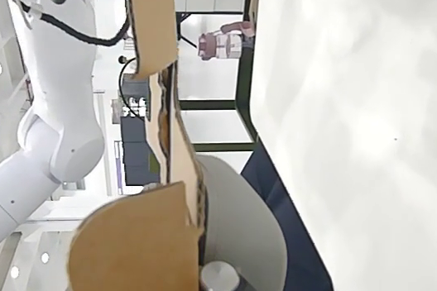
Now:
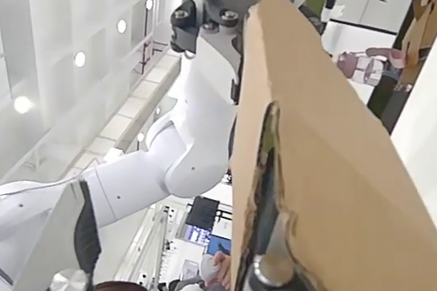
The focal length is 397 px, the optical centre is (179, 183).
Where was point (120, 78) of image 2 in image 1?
[10, 120]
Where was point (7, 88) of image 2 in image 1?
out of view
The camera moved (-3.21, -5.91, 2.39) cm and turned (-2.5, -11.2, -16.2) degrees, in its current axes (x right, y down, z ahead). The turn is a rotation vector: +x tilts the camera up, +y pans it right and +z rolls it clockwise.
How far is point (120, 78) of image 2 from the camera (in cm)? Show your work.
In image 1: (10, 120)
Lens distortion: small
Without the rotation = (10, 120) rotated by (2.5, 11.2, 16.2) degrees = (118, 74)
Parallax in y = 74 − 78 = -4 px, too small to triangulate
Depth by eye ≈ 715.1 cm
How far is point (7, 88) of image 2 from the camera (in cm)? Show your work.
In image 1: out of view, so can't triangulate
Depth by eye ≈ 523.5 cm
